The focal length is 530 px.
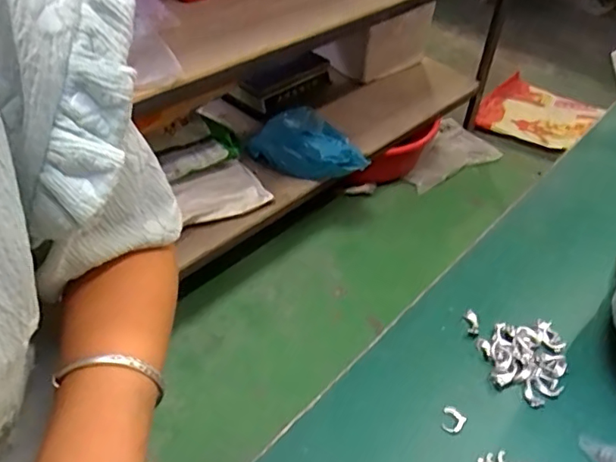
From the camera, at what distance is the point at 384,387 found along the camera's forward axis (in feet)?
1.074

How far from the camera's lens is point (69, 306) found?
31.7 cm

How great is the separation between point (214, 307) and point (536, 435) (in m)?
1.025

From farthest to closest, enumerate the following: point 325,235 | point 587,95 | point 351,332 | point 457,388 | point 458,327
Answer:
point 587,95
point 325,235
point 351,332
point 458,327
point 457,388

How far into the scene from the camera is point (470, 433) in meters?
0.305

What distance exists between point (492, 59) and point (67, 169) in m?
2.542

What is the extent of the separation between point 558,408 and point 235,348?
0.933m

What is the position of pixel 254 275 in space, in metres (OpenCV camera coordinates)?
(-0.133, 0.111, 1.331)

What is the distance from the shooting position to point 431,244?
150.6cm

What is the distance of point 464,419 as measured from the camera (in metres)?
0.309

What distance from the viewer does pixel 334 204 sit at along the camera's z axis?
155.1 cm

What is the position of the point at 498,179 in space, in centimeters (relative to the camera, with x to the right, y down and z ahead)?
(57.3, -15.6, 160.3)

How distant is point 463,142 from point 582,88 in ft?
1.932

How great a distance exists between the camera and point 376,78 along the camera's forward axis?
1699mm

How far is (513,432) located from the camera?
0.307m

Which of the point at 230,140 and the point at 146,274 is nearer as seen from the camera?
the point at 146,274

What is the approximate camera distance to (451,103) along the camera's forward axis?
161.2 centimetres

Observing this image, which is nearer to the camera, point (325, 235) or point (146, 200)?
point (146, 200)

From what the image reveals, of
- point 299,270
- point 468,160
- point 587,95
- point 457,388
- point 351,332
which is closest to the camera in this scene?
point 457,388

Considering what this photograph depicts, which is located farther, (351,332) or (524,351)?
(351,332)

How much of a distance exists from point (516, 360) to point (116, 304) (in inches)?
9.81

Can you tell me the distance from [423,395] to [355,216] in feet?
3.981

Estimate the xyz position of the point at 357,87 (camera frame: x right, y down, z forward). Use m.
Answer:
(0.156, -0.454, 1.682)
